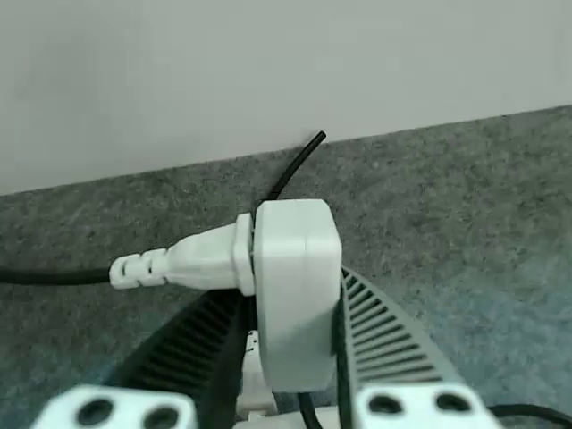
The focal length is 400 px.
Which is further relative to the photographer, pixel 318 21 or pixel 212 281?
pixel 318 21

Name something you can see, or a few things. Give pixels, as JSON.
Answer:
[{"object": "white outlet block", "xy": [295, 246]}]

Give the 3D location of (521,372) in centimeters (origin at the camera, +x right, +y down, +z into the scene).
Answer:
(10.1, 6.7, 17.3)

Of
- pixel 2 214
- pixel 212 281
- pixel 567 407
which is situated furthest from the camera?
pixel 2 214

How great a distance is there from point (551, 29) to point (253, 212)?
0.625 ft

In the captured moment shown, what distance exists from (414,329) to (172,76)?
0.18 m

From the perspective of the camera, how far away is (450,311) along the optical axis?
191 millimetres

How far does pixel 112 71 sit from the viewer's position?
0.20 metres

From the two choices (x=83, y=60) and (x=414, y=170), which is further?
(x=414, y=170)

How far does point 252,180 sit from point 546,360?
17.4 cm

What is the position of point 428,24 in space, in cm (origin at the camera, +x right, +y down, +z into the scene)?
(7.2, -9.7, 20.6)

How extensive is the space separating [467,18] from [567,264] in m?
0.13

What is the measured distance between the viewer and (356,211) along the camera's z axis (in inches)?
9.02

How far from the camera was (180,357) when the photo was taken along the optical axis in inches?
3.53

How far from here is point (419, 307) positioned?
193mm

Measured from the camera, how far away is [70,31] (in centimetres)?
18.6

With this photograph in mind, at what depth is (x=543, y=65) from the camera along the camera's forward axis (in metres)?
0.24

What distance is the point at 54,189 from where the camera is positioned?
0.25 metres
